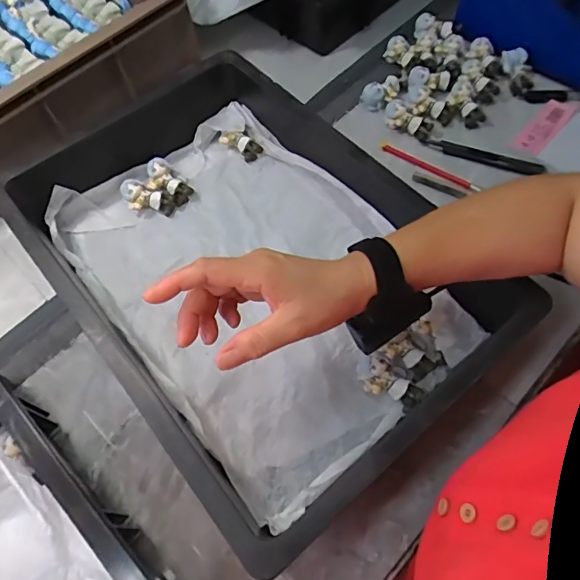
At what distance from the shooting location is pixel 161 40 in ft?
1.868

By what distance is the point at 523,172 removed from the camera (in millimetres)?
501

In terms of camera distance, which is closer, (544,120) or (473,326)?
(473,326)

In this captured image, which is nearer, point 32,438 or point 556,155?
point 32,438

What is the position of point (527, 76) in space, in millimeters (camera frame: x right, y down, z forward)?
(262, -235, 519)

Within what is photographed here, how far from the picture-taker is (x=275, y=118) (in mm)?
528

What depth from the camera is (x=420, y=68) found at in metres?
0.532

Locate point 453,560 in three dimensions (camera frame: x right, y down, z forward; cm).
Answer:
(9.9, 16.4, 28.5)

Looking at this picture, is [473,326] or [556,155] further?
[556,155]

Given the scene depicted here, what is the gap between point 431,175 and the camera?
0.514 m

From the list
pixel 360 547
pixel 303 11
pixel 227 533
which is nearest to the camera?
pixel 227 533

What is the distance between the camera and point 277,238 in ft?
1.725

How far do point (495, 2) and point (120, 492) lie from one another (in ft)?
1.963

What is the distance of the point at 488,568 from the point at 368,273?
0.624 ft

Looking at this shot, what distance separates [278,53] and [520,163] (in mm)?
333

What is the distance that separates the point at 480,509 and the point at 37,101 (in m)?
0.574

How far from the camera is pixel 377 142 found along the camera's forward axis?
0.541 meters

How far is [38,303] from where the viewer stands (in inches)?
20.16

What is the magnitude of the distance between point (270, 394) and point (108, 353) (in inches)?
5.79

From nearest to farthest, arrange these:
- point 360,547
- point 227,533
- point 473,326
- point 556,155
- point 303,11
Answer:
point 227,533 < point 360,547 < point 473,326 < point 556,155 < point 303,11

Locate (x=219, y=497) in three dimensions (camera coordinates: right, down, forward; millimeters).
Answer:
(-50, 146, 333)

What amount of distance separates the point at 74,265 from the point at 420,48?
0.458m

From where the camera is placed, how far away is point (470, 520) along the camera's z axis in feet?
0.975
